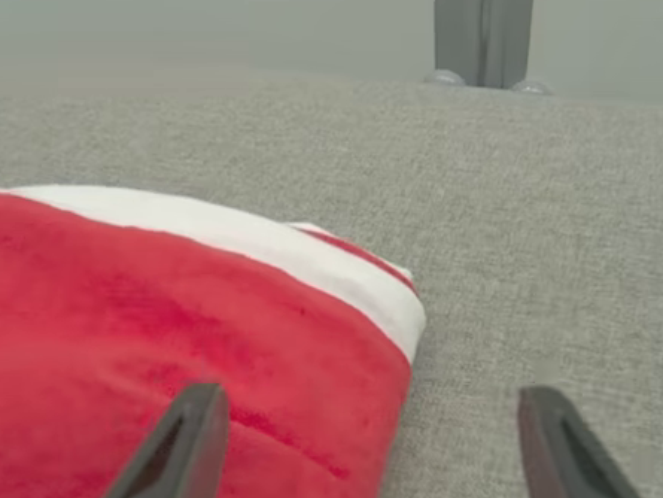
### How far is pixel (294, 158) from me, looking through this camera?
It's 265 mm away.

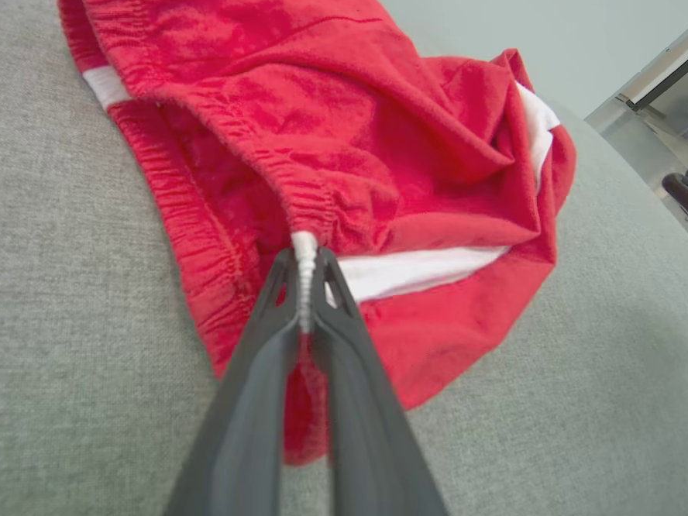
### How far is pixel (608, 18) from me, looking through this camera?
It's 810 mm away.

